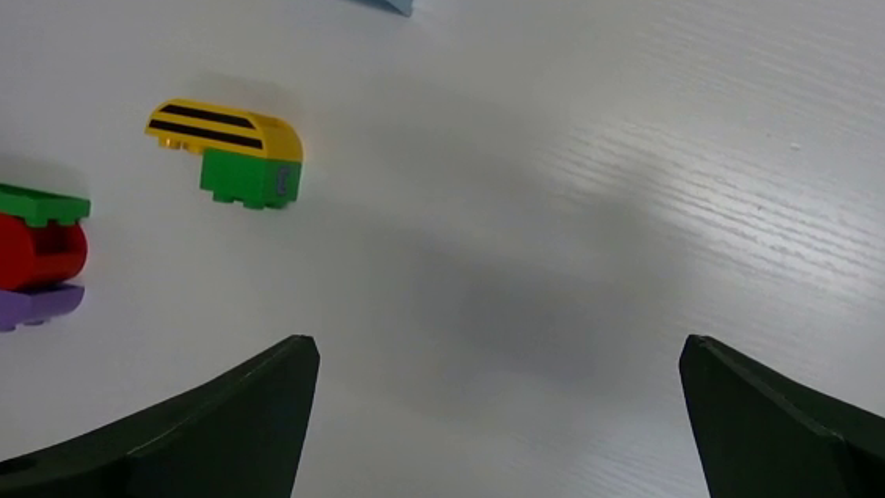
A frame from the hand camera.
Making a two-panel strip of the purple brick seen at column 29, row 308 and the small green plastic brick seen at column 262, row 183 arranged as they are in the photo, which panel goes on the right, the small green plastic brick seen at column 262, row 183 or the purple brick seen at column 29, row 308?
The small green plastic brick
Is less or more of the small green plastic brick seen at column 262, row 183 found on the photo's left half than on its right half?
More
If you cropped rows off the top of the photo one at a time, which of the purple brick seen at column 29, row 308 or the small green plastic brick seen at column 262, row 183 would disappear first?
The small green plastic brick
